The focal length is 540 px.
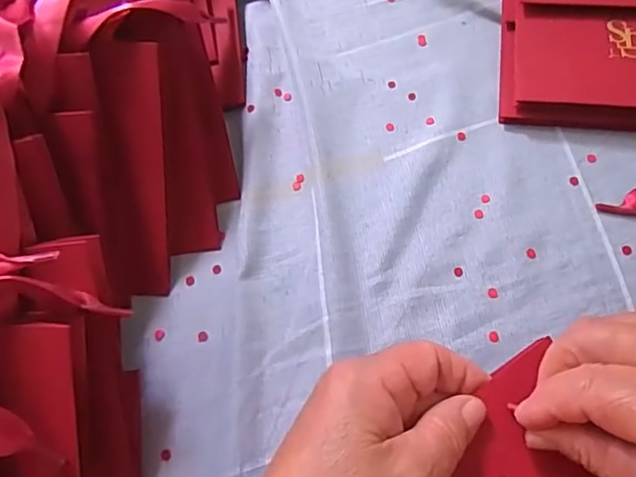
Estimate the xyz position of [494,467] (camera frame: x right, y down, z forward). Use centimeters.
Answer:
(7.8, 9.9, 23.8)

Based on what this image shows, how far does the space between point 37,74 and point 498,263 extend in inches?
10.05

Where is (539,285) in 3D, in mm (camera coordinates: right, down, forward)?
(122, 25, 285)

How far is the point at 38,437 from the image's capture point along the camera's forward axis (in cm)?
25.1

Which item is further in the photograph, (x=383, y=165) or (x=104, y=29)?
(x=383, y=165)

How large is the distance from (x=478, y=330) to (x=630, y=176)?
13.2cm

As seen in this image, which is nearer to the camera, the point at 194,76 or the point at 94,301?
the point at 94,301

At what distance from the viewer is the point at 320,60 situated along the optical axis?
14.06 inches

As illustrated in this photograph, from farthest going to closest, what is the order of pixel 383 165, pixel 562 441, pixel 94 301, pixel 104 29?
pixel 383 165 > pixel 104 29 > pixel 94 301 > pixel 562 441

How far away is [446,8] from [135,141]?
8.97 inches

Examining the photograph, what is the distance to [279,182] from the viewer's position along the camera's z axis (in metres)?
0.333

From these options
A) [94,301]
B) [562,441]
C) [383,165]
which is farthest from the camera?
[383,165]

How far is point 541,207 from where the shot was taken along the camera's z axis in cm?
29.9

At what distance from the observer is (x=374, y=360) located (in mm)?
226

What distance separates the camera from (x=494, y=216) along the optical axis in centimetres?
30.2

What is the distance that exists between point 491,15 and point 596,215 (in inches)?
6.26

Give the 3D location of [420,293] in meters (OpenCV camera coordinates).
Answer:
(0.057, 0.029, 0.294)

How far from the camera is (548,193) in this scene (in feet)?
0.990

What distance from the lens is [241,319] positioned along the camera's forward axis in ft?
0.998

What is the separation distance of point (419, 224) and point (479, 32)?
0.149 meters

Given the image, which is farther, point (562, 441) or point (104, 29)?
point (104, 29)

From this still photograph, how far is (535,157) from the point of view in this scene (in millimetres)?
311

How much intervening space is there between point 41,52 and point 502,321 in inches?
10.65
